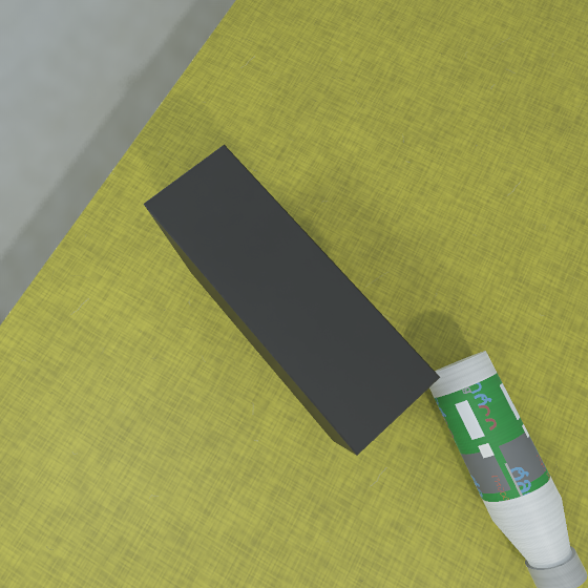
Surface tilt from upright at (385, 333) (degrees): 90
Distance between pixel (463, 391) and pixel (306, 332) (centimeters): 13
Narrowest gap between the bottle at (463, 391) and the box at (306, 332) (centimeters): 2
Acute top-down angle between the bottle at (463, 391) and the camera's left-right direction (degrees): 68
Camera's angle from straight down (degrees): 15
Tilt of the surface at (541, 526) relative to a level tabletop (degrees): 20
